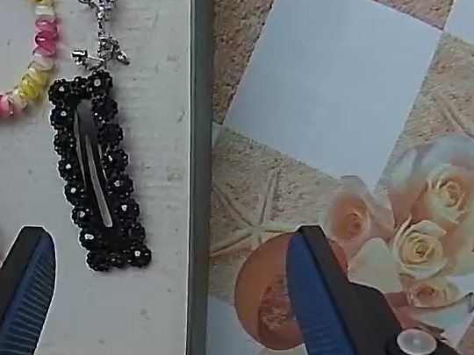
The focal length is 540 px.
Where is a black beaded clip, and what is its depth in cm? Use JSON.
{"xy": [92, 157], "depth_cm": 21.1}
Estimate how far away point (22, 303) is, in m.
0.092
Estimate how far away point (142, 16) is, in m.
0.210
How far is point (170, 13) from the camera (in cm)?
20.7
